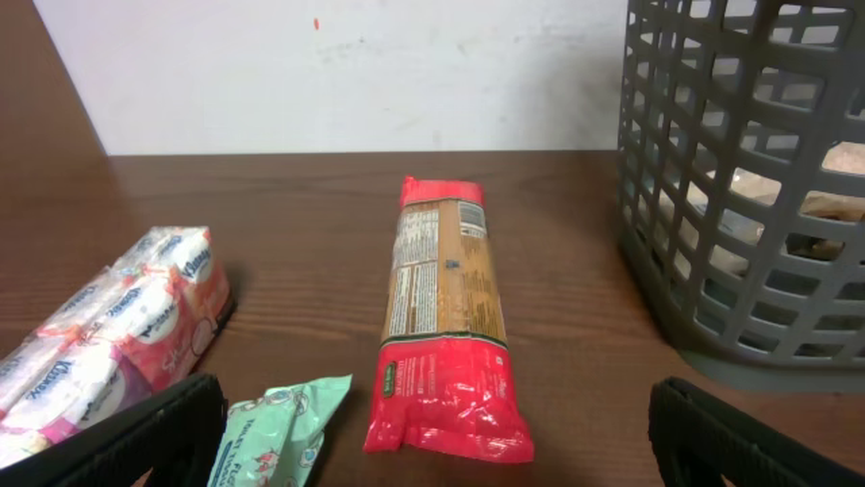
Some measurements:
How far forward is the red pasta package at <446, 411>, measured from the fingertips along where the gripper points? 4.2 in.
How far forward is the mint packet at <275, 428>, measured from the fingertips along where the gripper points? 3.3 in.
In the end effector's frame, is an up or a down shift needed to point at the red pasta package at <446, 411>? Down.
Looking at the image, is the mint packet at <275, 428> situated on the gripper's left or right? Left.
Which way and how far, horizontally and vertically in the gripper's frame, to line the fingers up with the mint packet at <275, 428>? 3.1 in left; 4.1 in down.
